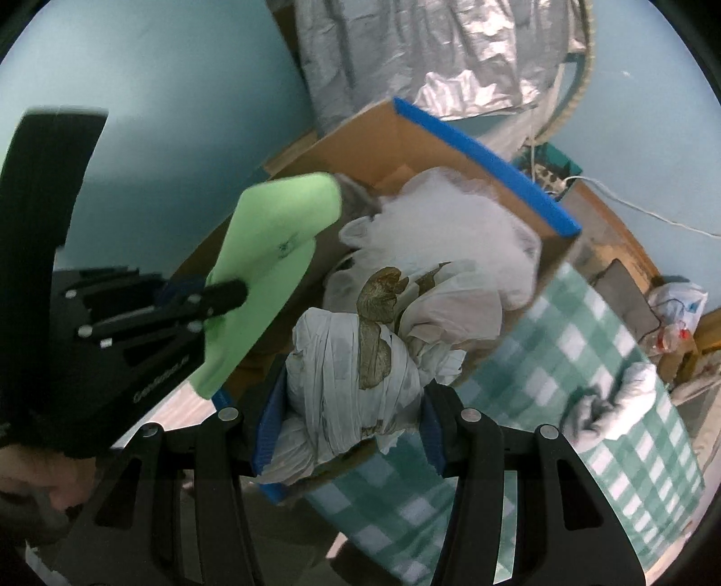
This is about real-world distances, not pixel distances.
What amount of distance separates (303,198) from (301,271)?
0.060 metres

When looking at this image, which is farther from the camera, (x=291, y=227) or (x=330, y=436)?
(x=291, y=227)

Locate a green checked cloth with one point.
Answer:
[586, 361]

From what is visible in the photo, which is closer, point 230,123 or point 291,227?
point 291,227

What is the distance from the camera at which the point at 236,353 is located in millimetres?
177

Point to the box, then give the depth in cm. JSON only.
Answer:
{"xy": [487, 153], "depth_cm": 19.3}

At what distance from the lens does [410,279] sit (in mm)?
103

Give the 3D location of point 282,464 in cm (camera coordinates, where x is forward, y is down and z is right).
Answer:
(9.1, 6.8, -2.6)

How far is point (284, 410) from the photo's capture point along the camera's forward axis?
95 millimetres

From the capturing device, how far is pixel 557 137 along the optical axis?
81.5 centimetres

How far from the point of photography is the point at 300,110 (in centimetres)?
31.1

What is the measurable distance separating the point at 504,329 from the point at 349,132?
223 millimetres

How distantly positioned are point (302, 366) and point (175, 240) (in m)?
0.350

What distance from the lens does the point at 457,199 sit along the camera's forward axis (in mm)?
170

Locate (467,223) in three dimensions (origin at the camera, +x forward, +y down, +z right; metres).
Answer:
(0.165, -0.044, 0.077)

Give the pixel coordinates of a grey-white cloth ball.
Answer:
(618, 406)

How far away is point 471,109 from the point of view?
34.3cm

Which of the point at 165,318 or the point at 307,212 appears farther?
the point at 307,212

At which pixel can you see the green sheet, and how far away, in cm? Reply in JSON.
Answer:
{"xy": [266, 266], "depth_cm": 16.8}

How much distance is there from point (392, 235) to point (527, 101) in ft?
1.398

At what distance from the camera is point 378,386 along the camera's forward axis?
8.8cm
